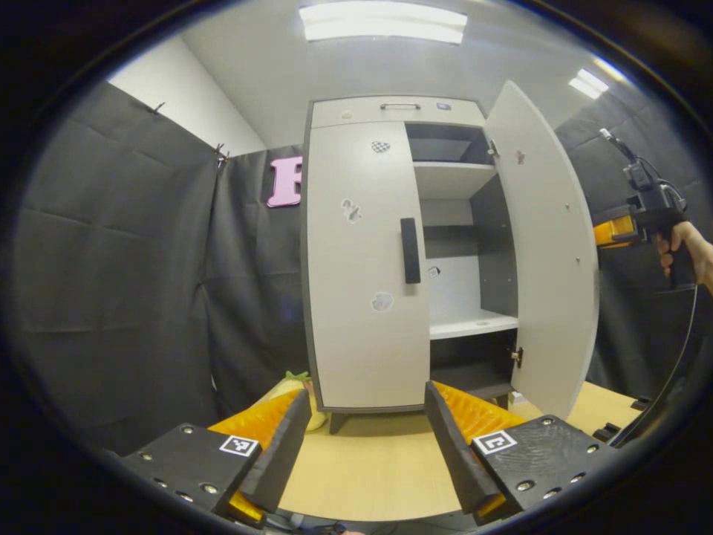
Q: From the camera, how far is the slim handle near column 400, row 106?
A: 0.555 meters
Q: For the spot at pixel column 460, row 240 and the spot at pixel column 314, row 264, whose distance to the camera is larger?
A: the spot at pixel column 460, row 240
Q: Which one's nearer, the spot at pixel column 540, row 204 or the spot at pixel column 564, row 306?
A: the spot at pixel column 564, row 306
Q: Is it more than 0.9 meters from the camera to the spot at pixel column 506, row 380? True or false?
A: false
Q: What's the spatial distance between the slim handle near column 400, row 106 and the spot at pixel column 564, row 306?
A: 0.733 meters
